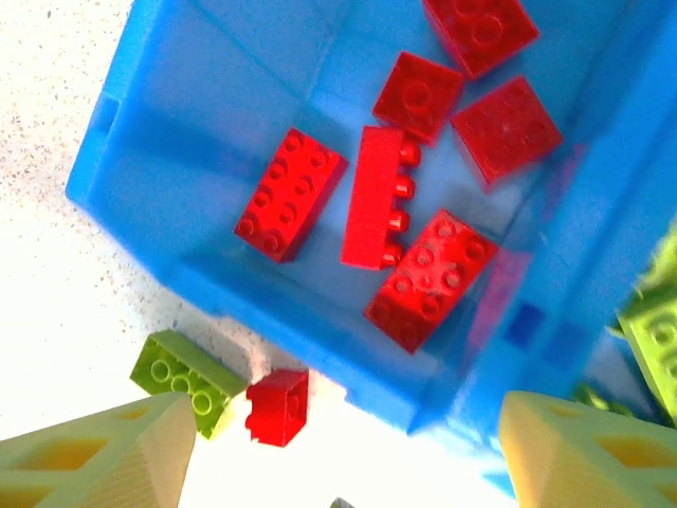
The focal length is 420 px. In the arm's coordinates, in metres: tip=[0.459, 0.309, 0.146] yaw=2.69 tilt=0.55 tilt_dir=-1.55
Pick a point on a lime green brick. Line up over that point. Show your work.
Lime green brick: pixel (650, 320)
Where the gripper would land: (407, 334)
Offset right in the picture ≈ 0.097 m
Offset up in the picture ≈ 0.010 m
Picture right, in the arm's axes = (cos(yaw), sin(yaw)) = (cos(2.69), sin(2.69)) = (-0.900, 0.436)
Picture up, in the arm's axes = (-sin(yaw), cos(yaw)) = (-0.436, -0.900)
Move = offset right · picture right + offset up · picture up = 0.097 · (-0.900, 0.436) + 0.010 · (-0.436, -0.900) = (-0.092, 0.033) m
New position = tip + move = (0.459, 0.309) + (-0.092, 0.033) = (0.367, 0.342) m
Length of the move = √((-0.092)² + 0.033²) = 0.098 m
Lined up to begin with (within 0.02 m)? 0.098 ≥ 0.02, so no
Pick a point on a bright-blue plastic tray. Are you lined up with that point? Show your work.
Bright-blue plastic tray: pixel (209, 79)
Where the gripper would land: (407, 334)
Offset right in the picture ≈ -0.071 m
Offset up in the picture ≈ 0.109 m
Picture right, in the arm's axes = (cos(yaw), sin(yaw)) = (cos(2.69), sin(2.69)) = (-0.900, 0.436)
Picture up, in the arm's axes = (-sin(yaw), cos(yaw)) = (-0.436, -0.900)
Move = offset right · picture right + offset up · picture up = -0.071 · (-0.900, 0.436) + 0.109 · (-0.436, -0.900) = (0.016, -0.129) m
New position = tip + move = (0.459, 0.309) + (0.016, -0.129) = (0.475, 0.180) m
Length of the move = √(0.016² + (-0.129)²) = 0.130 m
Lined up (within 0.02 m)? 0.130 ≥ 0.02, so no
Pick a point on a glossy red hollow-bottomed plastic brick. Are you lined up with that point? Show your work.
Glossy red hollow-bottomed plastic brick: pixel (302, 177)
Where the gripper would land: (407, 334)
Offset right in the picture ≈ -0.051 m
Offset up in the picture ≈ 0.078 m
Picture right, in the arm's axes = (cos(yaw), sin(yaw)) = (cos(2.69), sin(2.69)) = (-0.900, 0.436)
Picture up, in the arm's axes = (-sin(yaw), cos(yaw)) = (-0.436, -0.900)
Move = offset right · picture right + offset up · picture up = -0.051 · (-0.900, 0.436) + 0.078 · (-0.436, -0.900) = (0.012, -0.092) m
New position = tip + move = (0.459, 0.309) + (0.012, -0.092) = (0.471, 0.217) m
Length of the move = √(0.012² + (-0.092)²) = 0.093 m
Lined up (within 0.02 m)? 0.093 ≥ 0.02, so no
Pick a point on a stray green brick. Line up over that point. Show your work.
Stray green brick: pixel (172, 364)
Where the gripper would land: (407, 334)
Offset right in the picture ≈ -0.136 m
Offset up in the picture ≈ -0.023 m
Picture right, in the arm's axes = (cos(yaw), sin(yaw)) = (cos(2.69), sin(2.69)) = (-0.900, 0.436)
Picture up, in the arm's axes = (-sin(yaw), cos(yaw)) = (-0.436, -0.900)
Move = offset right · picture right + offset up · picture up = -0.136 · (-0.900, 0.436) + (-0.023) · (-0.436, -0.900) = (0.132, -0.039) m
New position = tip + move = (0.459, 0.309) + (0.132, -0.039) = (0.591, 0.270) m
Length of the move = √(0.132² + (-0.039)²) = 0.138 m
Lined up to begin with (within 0.02 m)? 0.138 ≥ 0.02, so no
